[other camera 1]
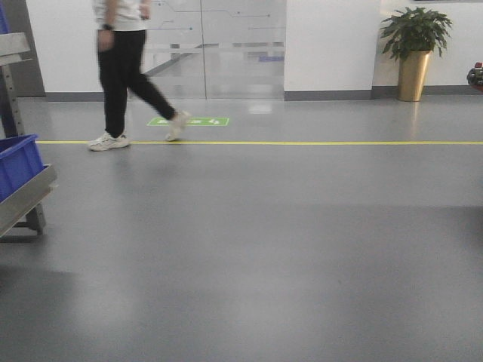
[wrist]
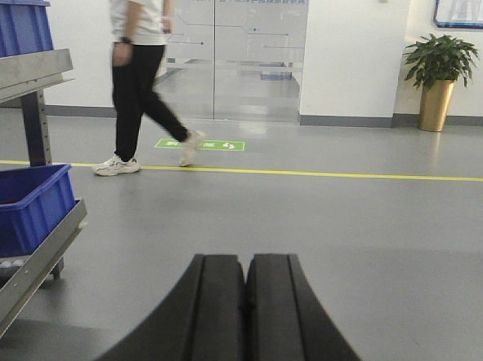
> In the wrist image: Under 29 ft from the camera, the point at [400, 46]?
Yes.
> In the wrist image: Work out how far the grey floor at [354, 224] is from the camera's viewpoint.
6.9 ft.
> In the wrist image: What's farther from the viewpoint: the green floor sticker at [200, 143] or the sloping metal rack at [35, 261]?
The green floor sticker.
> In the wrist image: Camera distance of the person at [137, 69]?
7.6 ft.
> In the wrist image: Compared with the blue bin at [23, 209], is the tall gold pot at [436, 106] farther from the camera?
Yes.
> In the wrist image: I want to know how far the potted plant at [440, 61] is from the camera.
12.0 ft.
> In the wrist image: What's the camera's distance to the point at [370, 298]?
5.1 ft.
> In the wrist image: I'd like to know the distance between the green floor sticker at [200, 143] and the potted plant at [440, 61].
7.9 ft.
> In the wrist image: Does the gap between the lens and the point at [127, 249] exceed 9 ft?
No.
